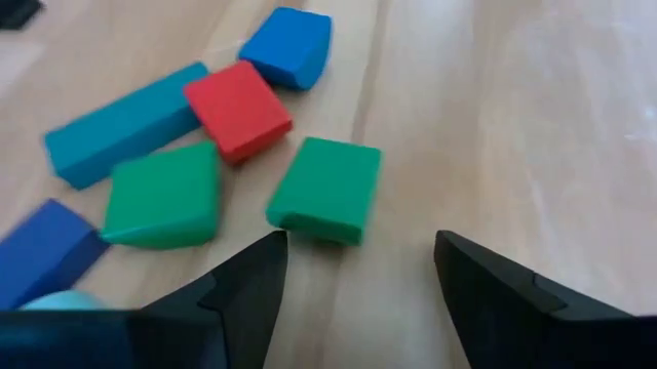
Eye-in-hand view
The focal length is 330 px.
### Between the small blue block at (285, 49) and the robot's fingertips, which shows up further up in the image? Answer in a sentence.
In the image, the small blue block at (285, 49) appears further up.

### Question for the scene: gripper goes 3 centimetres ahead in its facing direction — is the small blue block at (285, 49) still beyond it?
yes

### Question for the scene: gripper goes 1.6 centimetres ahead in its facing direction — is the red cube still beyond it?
yes

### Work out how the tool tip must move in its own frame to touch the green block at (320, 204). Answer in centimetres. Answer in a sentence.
Your fingertips get to the green block at (320, 204) if you move the hand 1.3 centimetres to the left, 1.3 centimetres up and 0.1 centimetres forward.

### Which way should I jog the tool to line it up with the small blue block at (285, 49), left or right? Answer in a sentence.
In this image, the small blue block at (285, 49) sits on the gripper's left.

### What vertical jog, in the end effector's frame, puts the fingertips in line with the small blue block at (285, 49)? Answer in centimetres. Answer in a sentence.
In the gripper frame, the vertical correction needed to align with the small blue block at (285, 49) is 6.1 centimetres up.

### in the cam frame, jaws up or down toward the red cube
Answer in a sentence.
Seen from the hand camera, aiming at the red cube calls for a shift up.

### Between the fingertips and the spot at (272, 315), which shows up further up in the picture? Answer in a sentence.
The fingertips are further up in the picture.

